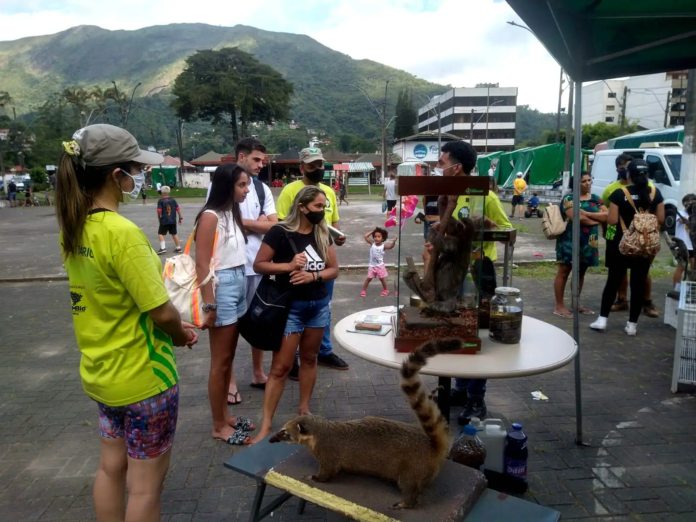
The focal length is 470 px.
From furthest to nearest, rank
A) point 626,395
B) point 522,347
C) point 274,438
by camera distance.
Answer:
point 626,395 > point 522,347 > point 274,438

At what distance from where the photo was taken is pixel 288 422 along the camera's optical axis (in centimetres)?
227

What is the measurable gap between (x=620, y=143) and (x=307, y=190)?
20417 millimetres

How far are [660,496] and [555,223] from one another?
3790 millimetres

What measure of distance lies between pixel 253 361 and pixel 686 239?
6.30 metres

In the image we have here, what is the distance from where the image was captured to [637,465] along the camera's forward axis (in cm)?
312

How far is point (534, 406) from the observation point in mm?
3977

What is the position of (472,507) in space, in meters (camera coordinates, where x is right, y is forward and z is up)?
(0.54, 2.07, -1.07)

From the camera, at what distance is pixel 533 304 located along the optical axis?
6.98 meters

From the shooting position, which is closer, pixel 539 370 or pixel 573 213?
pixel 539 370

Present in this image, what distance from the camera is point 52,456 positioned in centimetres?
333

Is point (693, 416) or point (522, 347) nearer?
point (522, 347)

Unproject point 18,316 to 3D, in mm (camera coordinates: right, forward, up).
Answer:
(-4662, 6711, -790)

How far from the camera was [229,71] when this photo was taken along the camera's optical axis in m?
50.9

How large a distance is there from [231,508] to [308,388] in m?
0.98

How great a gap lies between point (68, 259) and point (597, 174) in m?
17.3

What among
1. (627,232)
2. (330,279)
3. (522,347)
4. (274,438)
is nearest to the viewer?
(274,438)

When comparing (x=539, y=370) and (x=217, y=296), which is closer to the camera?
(x=539, y=370)

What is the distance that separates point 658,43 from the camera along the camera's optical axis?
2785mm

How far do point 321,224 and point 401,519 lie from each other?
1969 millimetres

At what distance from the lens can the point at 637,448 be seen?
332 cm

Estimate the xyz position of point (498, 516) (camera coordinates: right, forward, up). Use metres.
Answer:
(0.63, 2.01, -1.08)

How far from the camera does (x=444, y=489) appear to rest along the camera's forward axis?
2111 millimetres
